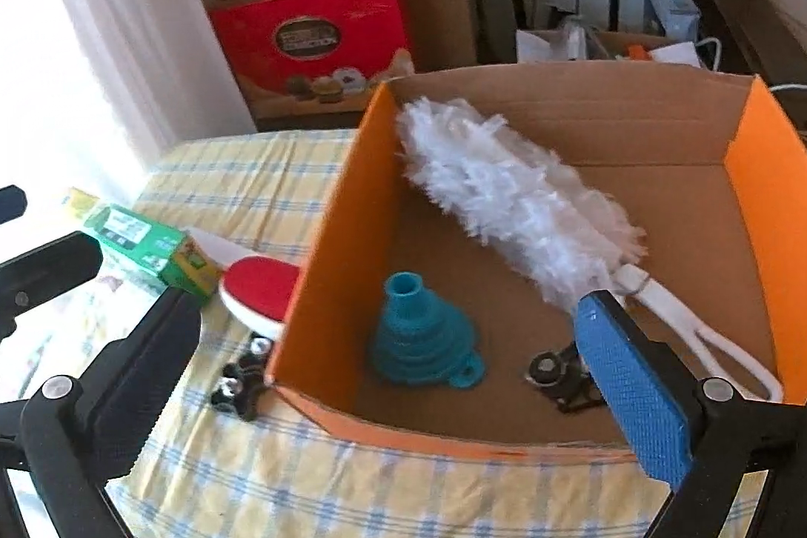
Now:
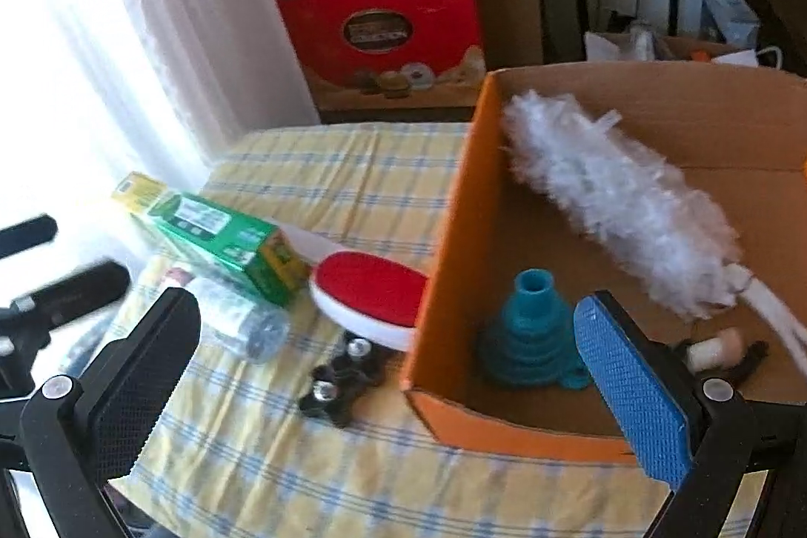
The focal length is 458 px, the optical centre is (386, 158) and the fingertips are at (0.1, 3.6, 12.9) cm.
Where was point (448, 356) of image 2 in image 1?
[322, 355]
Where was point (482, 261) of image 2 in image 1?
[375, 264]
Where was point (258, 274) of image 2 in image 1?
[172, 279]
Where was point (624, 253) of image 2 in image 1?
[511, 255]
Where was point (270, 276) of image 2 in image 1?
[184, 281]
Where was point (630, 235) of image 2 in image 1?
[511, 238]
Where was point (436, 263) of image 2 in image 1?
[307, 267]
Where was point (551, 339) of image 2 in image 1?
[432, 339]
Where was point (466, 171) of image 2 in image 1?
[346, 178]
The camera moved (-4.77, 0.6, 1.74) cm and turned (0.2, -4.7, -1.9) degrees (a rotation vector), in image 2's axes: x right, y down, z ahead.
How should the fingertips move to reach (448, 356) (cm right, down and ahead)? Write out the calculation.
Same point in image 1: (322, 355)
Lens distortion: too large to triangulate
Depth ≈ 21.5 cm
Right of the camera ≈ 3.1 cm
Down from the camera ≈ 10.0 cm
From the fingertips = (right, down, depth) - fingertips = (3.1, 10.0, 21.5) - (0.1, 3.6, 12.9) = (3.0, 6.4, 8.6) cm
Would closing now pinch that exact spot? no
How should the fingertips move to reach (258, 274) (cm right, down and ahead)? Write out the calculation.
Same point in image 1: (172, 279)
Lens distortion: too large to triangulate
Depth ≈ 29.9 cm
Right of the camera ≈ -8.8 cm
Down from the camera ≈ 7.9 cm
From the fingertips = (right, down, depth) - fingertips = (-8.8, 7.9, 29.9) - (0.1, 3.6, 12.9) = (-8.9, 4.3, 17.0) cm
Would closing now pinch that exact spot? no
